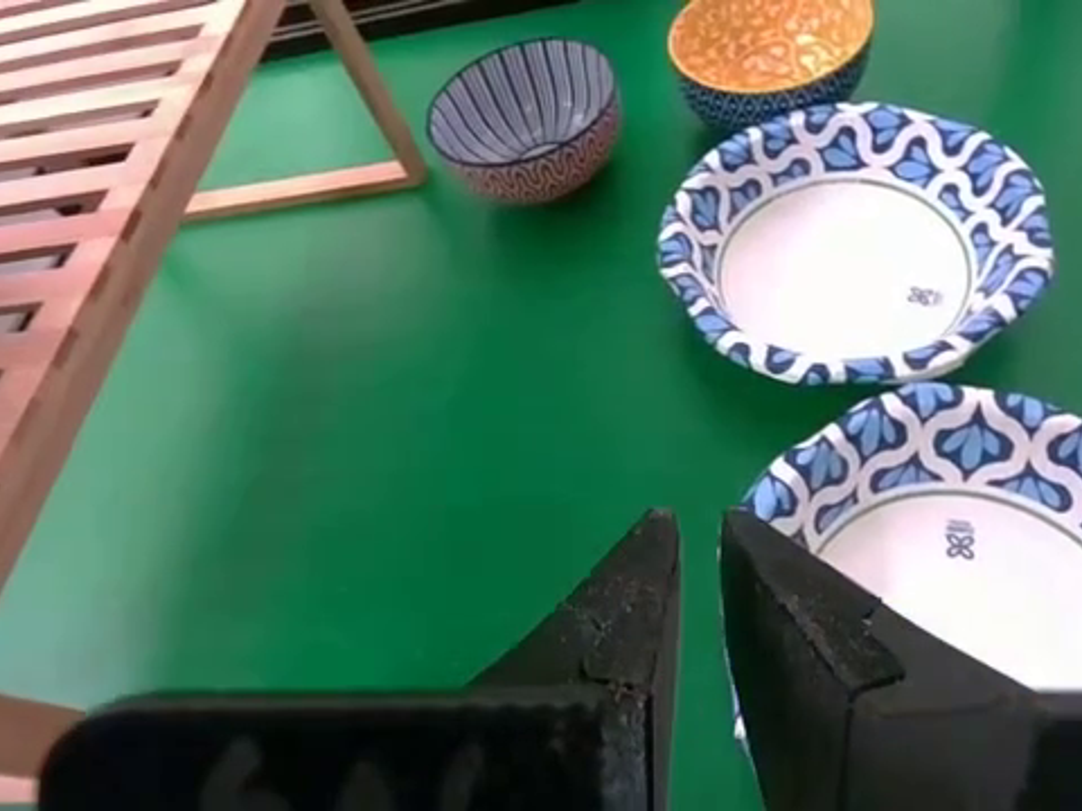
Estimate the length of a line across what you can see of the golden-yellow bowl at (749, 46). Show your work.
Actual size: about 11.5 cm
Edge pixels: (670, 47), (864, 47)
Size in pixels = 864 - 670 = 194 px
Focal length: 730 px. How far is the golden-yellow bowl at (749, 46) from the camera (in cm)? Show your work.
Depth = focal length * actual size / size in pixels = 730 * 11.5 / 194 = 43.3 cm
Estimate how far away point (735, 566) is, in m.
0.089
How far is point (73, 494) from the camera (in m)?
0.423
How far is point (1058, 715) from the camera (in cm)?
3.5
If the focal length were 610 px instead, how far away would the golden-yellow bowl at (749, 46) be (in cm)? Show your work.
Depth = focal length * actual size / size in pixels = 610 * 11.5 / 194 = 36.2 cm
